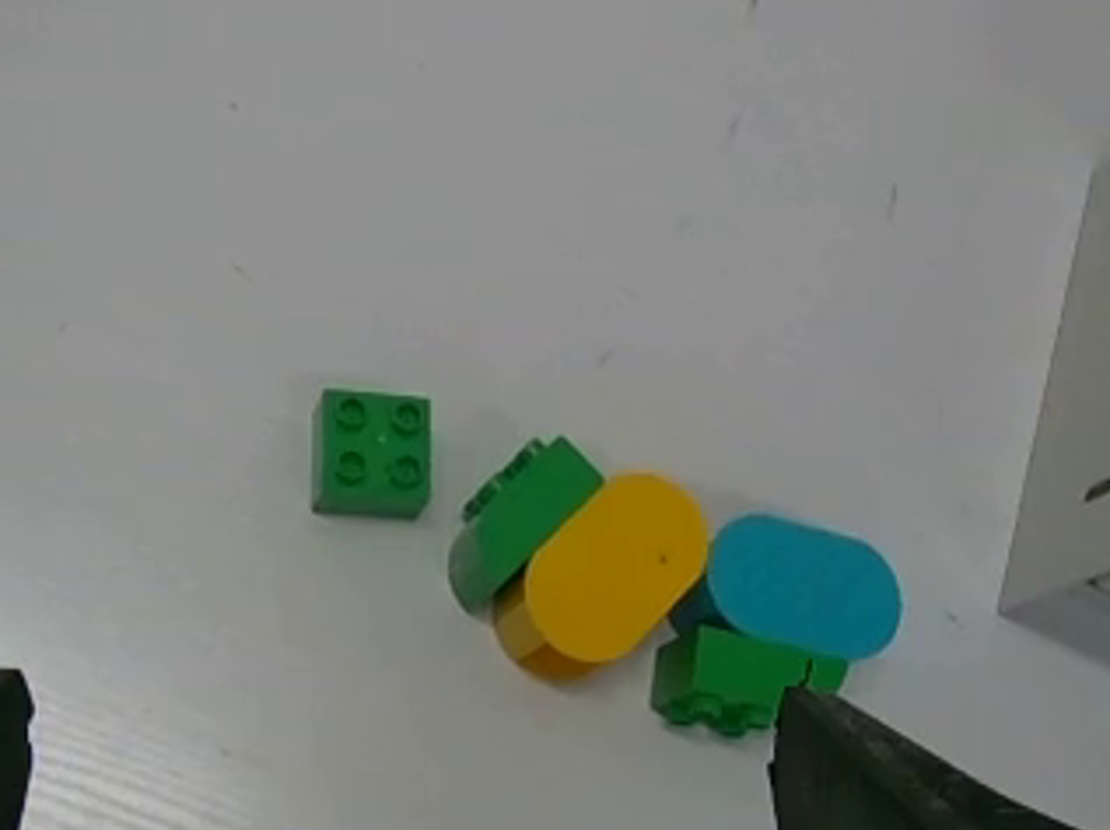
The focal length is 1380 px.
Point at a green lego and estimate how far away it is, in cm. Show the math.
Position in the image: (372, 439)
Edge pixels: (371, 393), (371, 513)
Apparent span = 513 - 393 = 120 px
Actual span ~ 3.4 cm
Distance from the camera = focal length * actual span / apparent span = 1380 * 3.4 / 120 = 39.1 cm
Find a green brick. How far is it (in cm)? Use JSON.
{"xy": [716, 677], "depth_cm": 39.0}
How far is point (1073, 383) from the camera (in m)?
0.465
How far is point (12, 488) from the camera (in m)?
0.382
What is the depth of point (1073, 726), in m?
0.448
